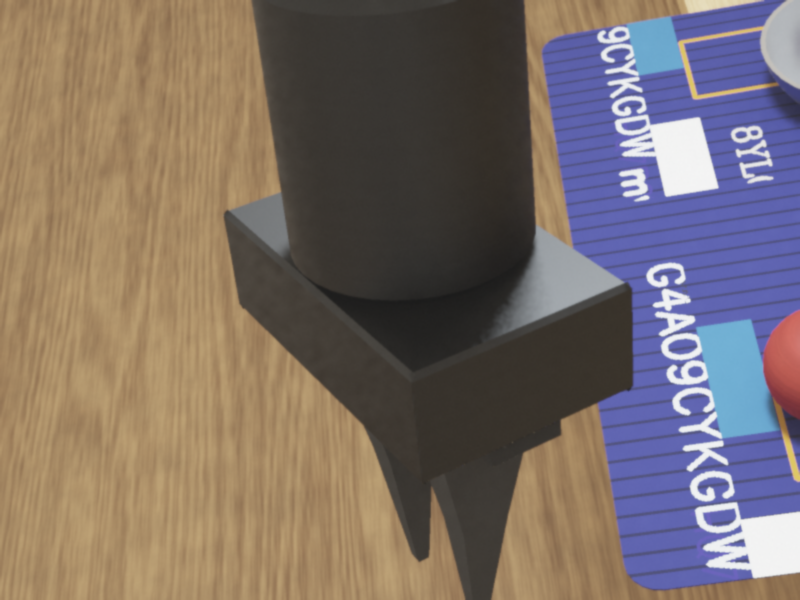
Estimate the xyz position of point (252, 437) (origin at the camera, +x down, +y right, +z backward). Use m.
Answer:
(0.171, -0.183, -1.844)

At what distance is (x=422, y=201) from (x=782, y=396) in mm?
480

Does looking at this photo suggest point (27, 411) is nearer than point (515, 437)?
No

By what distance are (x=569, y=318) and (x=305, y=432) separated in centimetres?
151.7

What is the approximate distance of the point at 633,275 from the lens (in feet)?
2.87

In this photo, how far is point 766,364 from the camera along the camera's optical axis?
2.514ft

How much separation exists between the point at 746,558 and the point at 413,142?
0.48 metres

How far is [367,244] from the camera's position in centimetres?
33.0

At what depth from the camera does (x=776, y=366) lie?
756 mm

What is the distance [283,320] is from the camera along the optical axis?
37.5cm

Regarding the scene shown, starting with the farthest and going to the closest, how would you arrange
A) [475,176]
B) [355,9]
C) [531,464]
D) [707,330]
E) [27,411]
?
[27,411], [531,464], [707,330], [475,176], [355,9]

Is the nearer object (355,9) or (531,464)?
(355,9)

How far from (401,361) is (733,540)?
46.5 cm

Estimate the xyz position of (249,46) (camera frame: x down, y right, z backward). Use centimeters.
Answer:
(-40.9, -24.3, -239.7)

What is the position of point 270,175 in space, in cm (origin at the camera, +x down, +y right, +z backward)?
(-18.2, -18.9, -217.3)

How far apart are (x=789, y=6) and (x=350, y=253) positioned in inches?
27.29

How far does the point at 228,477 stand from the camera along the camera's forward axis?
1808mm

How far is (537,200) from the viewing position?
2.03 meters

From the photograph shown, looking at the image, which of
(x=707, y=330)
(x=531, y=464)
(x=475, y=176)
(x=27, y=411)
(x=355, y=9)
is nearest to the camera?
(x=355, y=9)

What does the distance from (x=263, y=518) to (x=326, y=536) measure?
0.279ft

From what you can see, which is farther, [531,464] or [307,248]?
[531,464]

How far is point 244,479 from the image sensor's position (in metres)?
1.80

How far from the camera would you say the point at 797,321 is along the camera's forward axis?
759 mm
